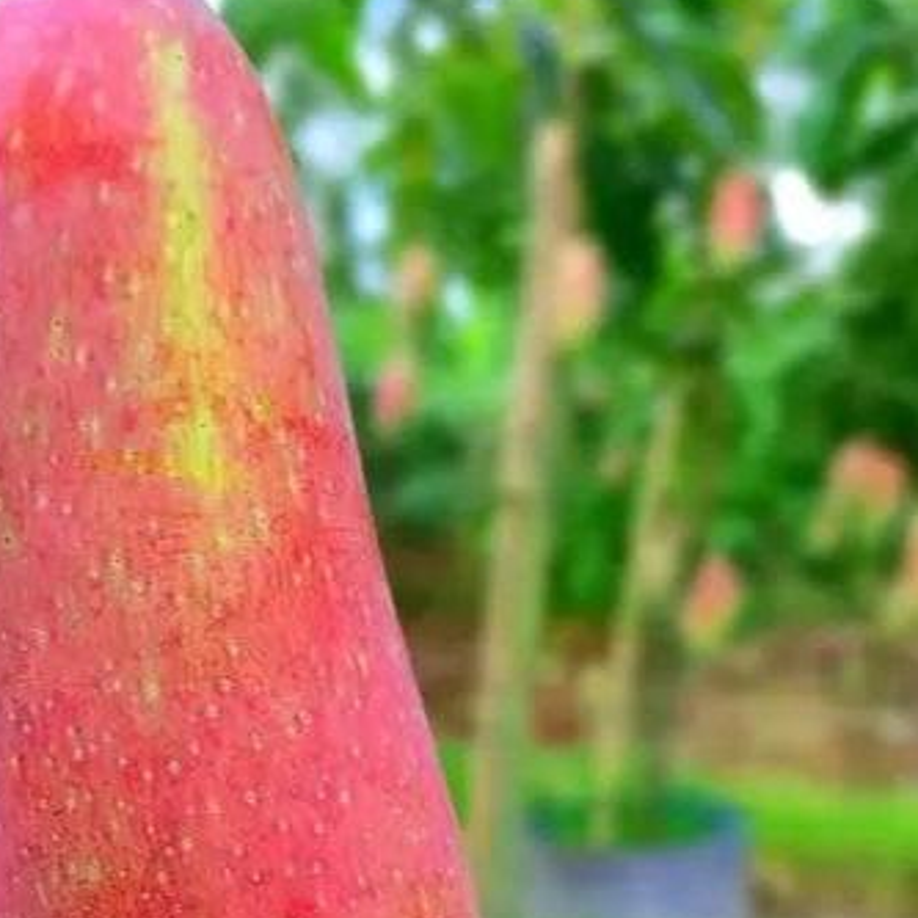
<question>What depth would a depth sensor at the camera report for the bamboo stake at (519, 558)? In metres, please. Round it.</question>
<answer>4.7</answer>
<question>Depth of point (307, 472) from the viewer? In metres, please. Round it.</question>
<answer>2.4</answer>
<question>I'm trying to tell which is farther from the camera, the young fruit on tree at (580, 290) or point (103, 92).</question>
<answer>young fruit on tree at (580, 290)</answer>
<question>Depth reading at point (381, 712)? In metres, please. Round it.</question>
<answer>2.4</answer>
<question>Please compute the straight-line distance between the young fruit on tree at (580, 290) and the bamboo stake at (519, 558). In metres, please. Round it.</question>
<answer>0.4</answer>
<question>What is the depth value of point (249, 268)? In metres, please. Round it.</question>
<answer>2.4</answer>
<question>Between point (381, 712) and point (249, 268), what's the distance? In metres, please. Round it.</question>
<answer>0.3</answer>
